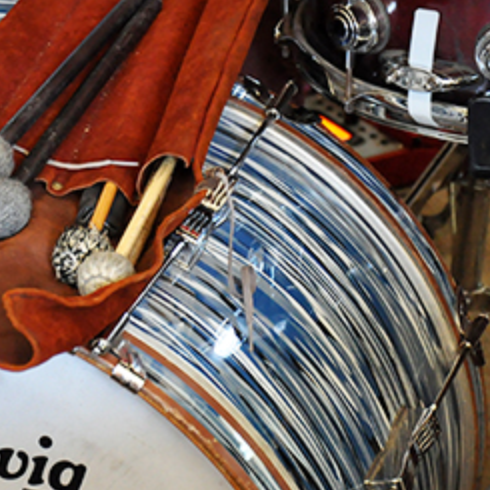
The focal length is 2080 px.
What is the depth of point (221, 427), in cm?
144.4
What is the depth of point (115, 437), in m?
1.463
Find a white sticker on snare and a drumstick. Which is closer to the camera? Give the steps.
White sticker on snare: at (423, 63), depth ≈ 169.6 cm
Drumstick: at (13, 191), depth ≈ 153.7 cm
Compare the depths: 153.7 < 169.6
Answer: drumstick
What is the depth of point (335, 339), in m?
1.597
